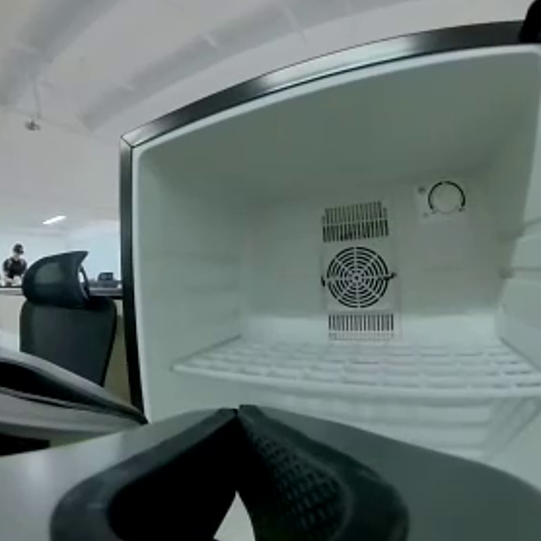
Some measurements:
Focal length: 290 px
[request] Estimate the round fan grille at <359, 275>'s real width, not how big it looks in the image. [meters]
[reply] roughly 0.083 meters
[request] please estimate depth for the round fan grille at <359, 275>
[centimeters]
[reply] roughly 37.5 centimeters
